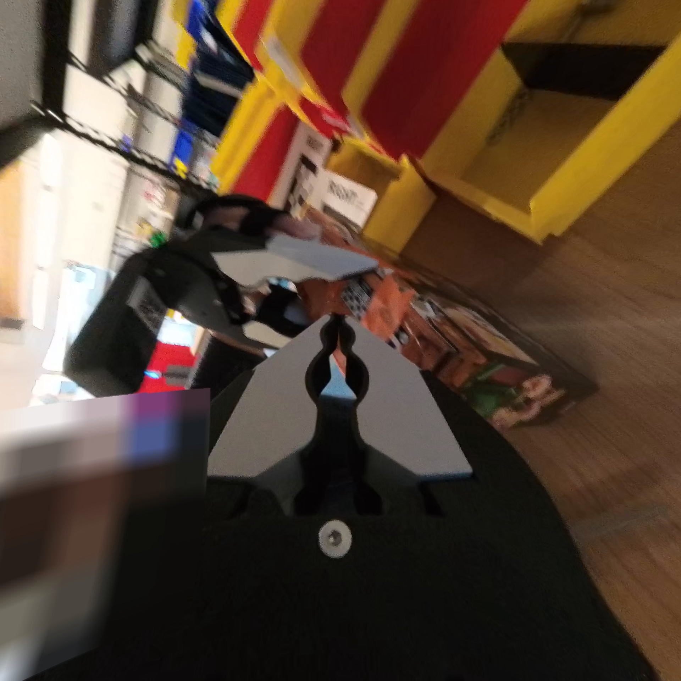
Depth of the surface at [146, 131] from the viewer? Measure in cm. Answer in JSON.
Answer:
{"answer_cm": 418.4}
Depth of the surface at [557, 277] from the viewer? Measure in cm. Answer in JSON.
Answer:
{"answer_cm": 31.9}
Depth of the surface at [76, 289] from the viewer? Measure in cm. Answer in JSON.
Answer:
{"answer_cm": 443.8}
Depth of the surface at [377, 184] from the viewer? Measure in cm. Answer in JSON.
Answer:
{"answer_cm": 56.7}
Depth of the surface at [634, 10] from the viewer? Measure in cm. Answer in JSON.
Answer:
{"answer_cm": 30.4}
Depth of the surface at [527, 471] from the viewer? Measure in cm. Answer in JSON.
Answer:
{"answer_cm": 6.5}
